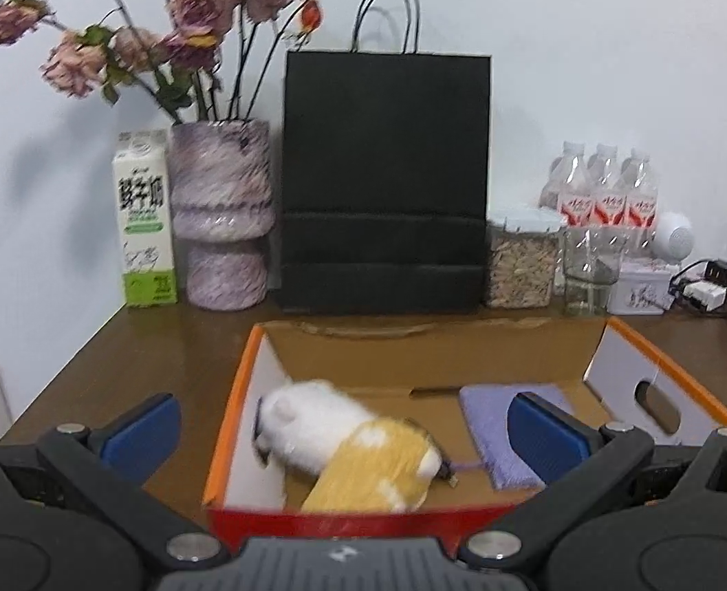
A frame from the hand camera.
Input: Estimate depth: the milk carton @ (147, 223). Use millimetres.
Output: 627 millimetres
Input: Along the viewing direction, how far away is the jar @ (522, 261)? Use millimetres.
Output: 656 millimetres
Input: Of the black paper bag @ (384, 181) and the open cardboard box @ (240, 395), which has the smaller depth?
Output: the open cardboard box
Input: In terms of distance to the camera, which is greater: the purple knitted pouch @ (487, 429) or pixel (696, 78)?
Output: pixel (696, 78)
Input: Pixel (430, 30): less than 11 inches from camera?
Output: no
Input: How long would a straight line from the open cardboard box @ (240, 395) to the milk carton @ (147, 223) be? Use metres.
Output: 0.399 metres
